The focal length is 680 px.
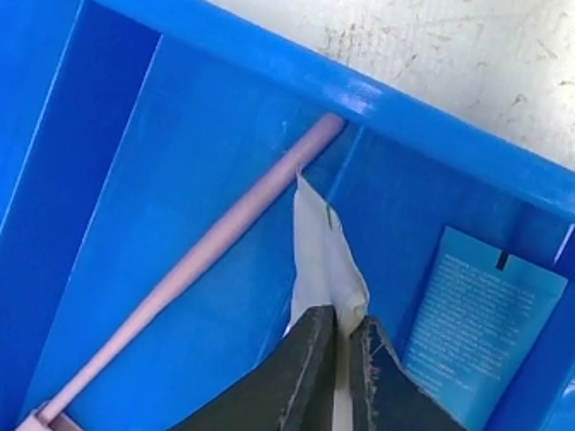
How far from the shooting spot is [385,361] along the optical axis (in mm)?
109

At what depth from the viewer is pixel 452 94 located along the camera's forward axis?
0.23 meters

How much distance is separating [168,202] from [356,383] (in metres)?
0.16

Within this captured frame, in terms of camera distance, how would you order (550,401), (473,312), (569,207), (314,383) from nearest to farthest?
(314,383) → (569,207) → (550,401) → (473,312)

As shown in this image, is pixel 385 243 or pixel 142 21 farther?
pixel 385 243

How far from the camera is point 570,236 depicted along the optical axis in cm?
22.5

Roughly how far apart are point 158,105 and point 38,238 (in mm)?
61

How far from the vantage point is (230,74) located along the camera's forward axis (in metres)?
0.24

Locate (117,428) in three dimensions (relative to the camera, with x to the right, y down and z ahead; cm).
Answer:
(-6.5, 8.2, 26.3)

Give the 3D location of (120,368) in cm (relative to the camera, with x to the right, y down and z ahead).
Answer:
(-6.2, 5.8, 26.0)

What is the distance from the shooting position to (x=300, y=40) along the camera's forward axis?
0.24m

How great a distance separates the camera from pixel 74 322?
0.854ft

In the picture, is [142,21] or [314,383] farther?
[142,21]

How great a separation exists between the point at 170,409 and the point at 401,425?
0.19 meters

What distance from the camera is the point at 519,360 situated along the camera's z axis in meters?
0.21

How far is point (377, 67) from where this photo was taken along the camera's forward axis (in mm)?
238

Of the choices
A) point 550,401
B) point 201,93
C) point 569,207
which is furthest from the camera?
point 201,93

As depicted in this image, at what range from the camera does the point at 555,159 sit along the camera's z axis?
0.23 m

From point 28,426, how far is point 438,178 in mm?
174

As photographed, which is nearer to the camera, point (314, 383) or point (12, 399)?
point (314, 383)

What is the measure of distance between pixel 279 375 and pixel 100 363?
16.6 centimetres

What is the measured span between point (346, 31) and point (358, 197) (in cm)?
5.8

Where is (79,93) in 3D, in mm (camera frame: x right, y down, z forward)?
(-61, -36, 209)
